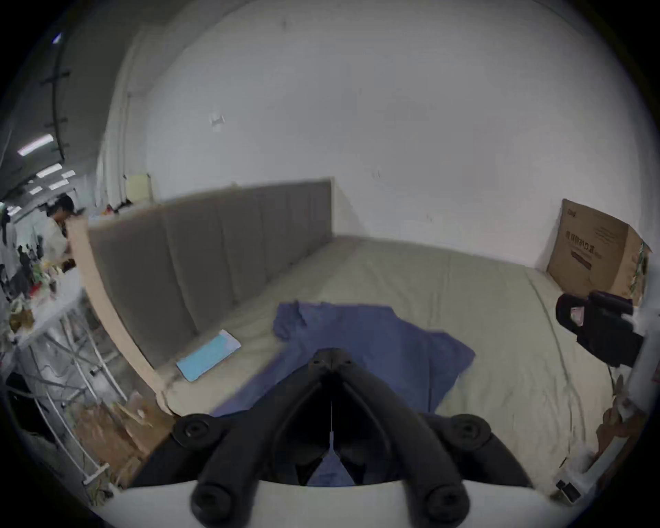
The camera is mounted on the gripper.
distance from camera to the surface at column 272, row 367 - 35cm
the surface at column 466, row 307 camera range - 52cm
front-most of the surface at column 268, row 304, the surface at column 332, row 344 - the surface at column 332, row 344
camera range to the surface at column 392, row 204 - 105cm
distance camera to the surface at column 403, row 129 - 85cm
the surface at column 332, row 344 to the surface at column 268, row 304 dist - 25cm
